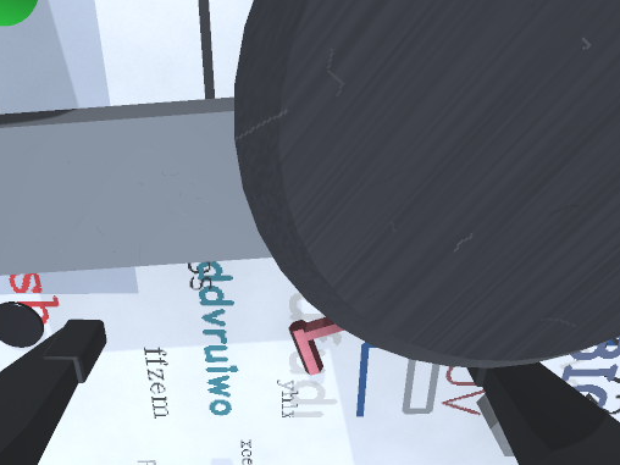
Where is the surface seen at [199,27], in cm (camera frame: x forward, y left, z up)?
(15.8, 3.6, 6.7)

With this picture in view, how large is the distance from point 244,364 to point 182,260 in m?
0.077

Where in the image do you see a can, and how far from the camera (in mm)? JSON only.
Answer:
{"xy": [466, 149], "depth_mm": 41}

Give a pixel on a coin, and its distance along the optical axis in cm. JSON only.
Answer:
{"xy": [16, 324], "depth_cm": 19.4}

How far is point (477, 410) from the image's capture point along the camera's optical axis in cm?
22.6

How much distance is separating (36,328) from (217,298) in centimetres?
7.8

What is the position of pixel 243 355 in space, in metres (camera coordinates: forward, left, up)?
(0.208, 0.029, -0.054)

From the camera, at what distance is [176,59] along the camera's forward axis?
0.529 feet

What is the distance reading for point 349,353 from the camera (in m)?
0.210

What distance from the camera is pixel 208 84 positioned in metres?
0.165

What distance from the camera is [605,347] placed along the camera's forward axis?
0.216 m

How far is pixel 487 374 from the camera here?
0.106 metres

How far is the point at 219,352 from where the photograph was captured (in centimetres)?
20.7

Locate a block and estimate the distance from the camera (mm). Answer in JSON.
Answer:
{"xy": [93, 188], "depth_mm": 141}

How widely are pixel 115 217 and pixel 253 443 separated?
13.9 cm

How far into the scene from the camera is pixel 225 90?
16.6 cm
